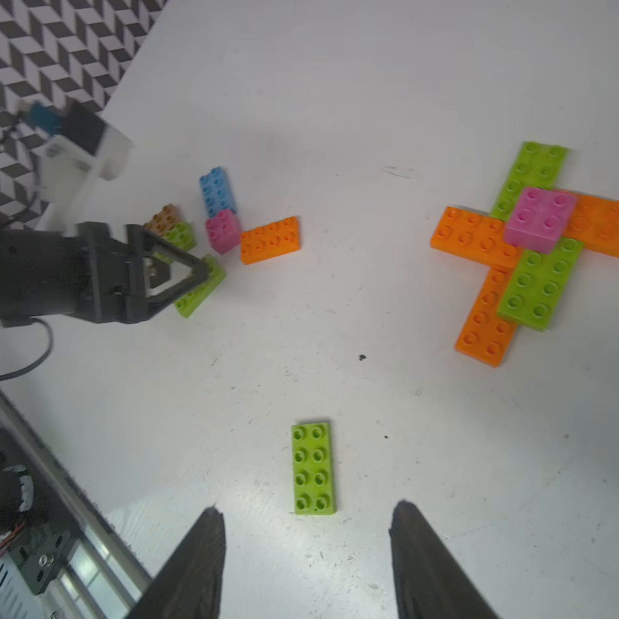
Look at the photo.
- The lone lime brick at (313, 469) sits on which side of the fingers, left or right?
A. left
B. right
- B. right
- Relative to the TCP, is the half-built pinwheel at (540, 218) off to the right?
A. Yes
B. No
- A. Yes
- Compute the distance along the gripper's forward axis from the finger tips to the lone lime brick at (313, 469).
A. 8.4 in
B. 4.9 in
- B. 4.9 in
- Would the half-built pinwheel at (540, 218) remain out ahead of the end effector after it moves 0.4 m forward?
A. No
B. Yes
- A. No
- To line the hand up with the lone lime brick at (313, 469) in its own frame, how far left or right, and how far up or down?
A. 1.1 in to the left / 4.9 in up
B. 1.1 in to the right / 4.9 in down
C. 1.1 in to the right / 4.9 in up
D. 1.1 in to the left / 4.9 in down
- B. 1.1 in to the right / 4.9 in down
